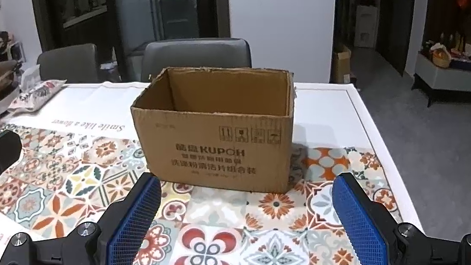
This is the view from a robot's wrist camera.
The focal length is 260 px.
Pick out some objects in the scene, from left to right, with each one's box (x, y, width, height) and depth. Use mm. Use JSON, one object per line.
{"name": "white plastic snack bag", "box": [9, 80, 57, 33], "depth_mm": 641}
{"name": "dark gray chair", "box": [37, 43, 64, 41], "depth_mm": 908}
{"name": "brown cardboard box", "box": [131, 68, 163, 125], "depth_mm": 341}
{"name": "dark gray chair", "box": [141, 38, 110, 44], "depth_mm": 809}
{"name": "brown cardboard box", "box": [331, 43, 20, 41], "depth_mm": 1534}
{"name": "wicker basket", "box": [431, 50, 20, 19], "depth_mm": 1732}

